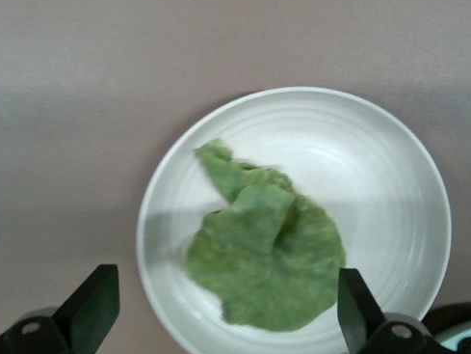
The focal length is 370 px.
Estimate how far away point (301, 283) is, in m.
0.249
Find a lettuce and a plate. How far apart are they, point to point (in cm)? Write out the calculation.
Lettuce: pixel (269, 257), depth: about 24.3 cm
Plate: pixel (394, 179), depth: about 24.9 cm
Offset in the image plane: about 9.8 cm
Depth offset = 24.9 - 24.3 = 0.6 cm
Distance = sqrt(offset in the image plane^2 + depth offset^2) = sqrt(9.8^2 + 0.6^2) = 9.8 cm
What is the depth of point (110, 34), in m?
0.237
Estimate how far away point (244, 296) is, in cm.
24.8
